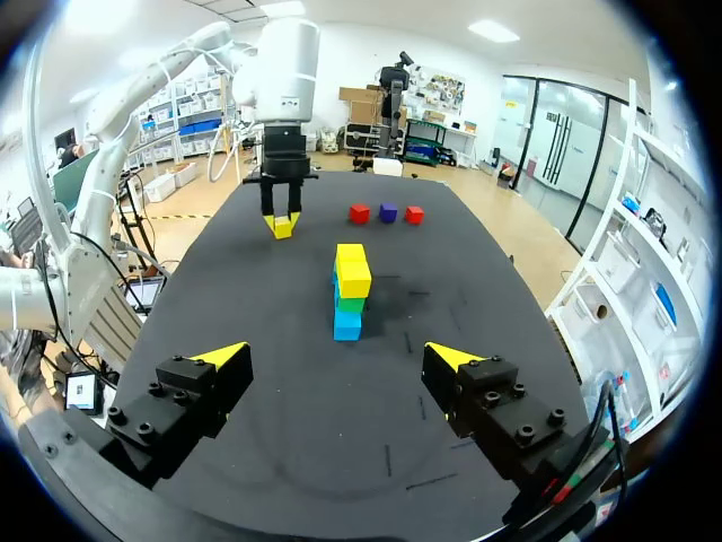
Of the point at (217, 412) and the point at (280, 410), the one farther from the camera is the point at (280, 410).
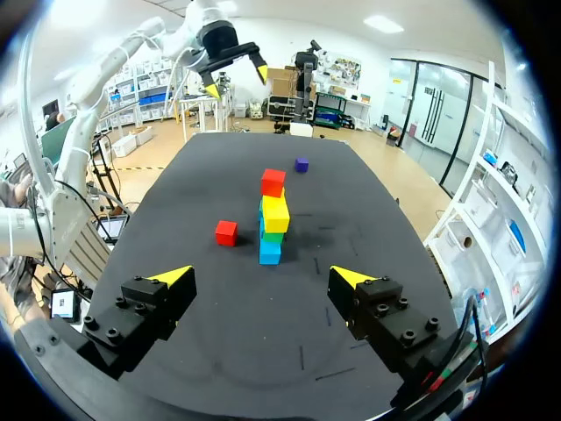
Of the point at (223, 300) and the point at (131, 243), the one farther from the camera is the point at (131, 243).
